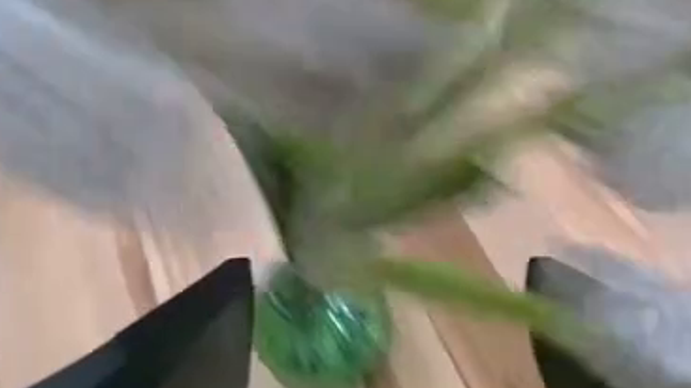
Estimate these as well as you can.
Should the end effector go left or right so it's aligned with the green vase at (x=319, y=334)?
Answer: Left
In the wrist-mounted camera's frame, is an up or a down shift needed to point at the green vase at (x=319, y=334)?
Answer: Down
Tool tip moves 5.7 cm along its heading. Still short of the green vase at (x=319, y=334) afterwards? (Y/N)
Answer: Y
